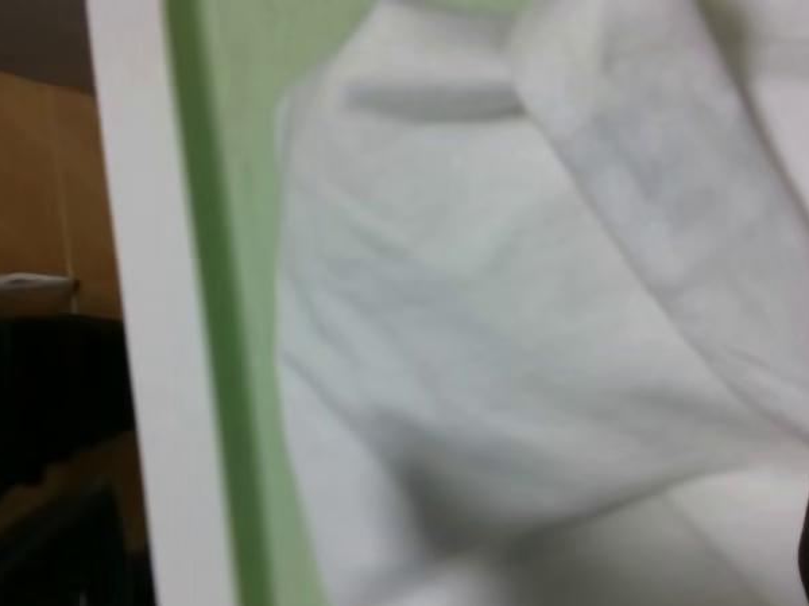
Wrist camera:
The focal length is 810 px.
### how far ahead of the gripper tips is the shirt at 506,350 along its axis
106 mm

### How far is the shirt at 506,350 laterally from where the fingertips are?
18 mm right

